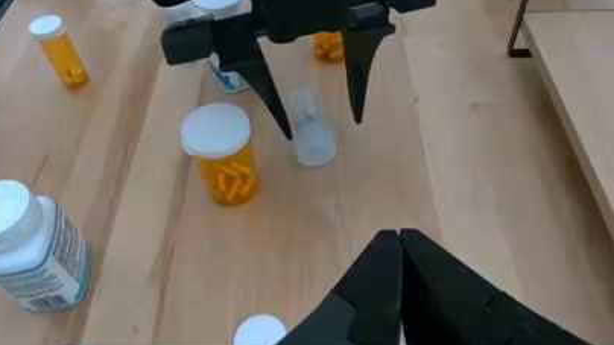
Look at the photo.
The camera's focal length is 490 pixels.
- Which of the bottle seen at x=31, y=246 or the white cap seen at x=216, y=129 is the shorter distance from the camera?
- the bottle
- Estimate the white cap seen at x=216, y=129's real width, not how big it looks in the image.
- 4.5 centimeters
